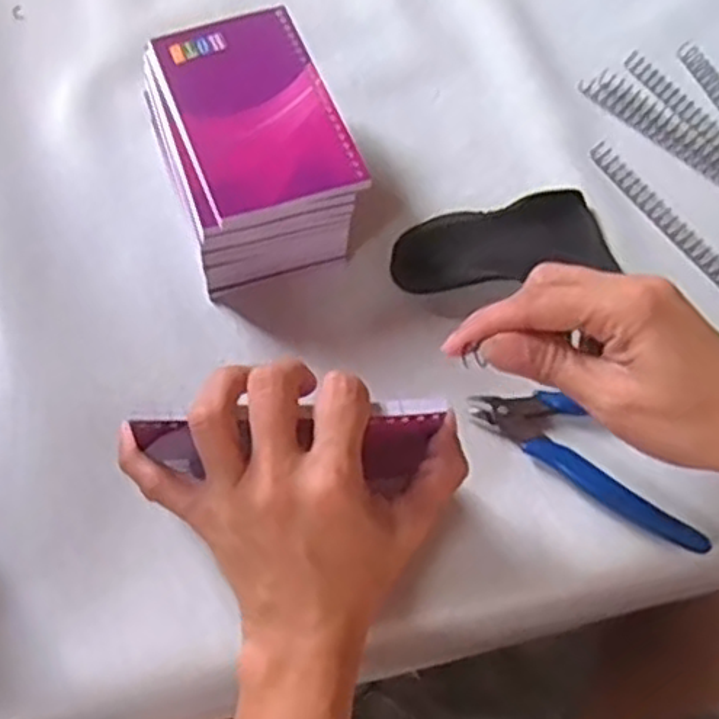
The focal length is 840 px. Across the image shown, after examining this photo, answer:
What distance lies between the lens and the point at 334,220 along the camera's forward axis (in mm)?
434

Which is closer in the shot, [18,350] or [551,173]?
[18,350]

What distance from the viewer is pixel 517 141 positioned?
519 millimetres

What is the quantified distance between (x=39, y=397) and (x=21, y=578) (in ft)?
0.294

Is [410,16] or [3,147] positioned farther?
[410,16]

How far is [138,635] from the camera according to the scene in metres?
0.379

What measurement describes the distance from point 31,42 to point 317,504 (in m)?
0.381

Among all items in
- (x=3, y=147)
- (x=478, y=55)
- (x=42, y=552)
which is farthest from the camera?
(x=478, y=55)

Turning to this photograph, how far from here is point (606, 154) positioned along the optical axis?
51.0 centimetres

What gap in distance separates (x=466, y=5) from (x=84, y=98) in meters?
0.260

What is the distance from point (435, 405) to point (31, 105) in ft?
1.075

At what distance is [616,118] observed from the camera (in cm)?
52.7

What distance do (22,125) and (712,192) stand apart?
41.4cm

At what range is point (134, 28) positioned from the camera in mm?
532

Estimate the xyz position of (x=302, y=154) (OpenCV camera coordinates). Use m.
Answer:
(-0.029, -0.104, 0.420)

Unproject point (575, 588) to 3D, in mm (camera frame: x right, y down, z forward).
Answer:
(100, 107, 411)

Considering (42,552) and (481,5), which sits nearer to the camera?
(42,552)

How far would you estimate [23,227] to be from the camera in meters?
0.462

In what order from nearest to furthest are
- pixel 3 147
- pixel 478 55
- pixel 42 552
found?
pixel 42 552, pixel 3 147, pixel 478 55

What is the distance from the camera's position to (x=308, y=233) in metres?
0.434

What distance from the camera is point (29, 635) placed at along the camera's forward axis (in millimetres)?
375

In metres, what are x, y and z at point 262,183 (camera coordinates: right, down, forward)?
(-0.048, -0.087, 0.410)

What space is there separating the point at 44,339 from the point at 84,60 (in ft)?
0.660
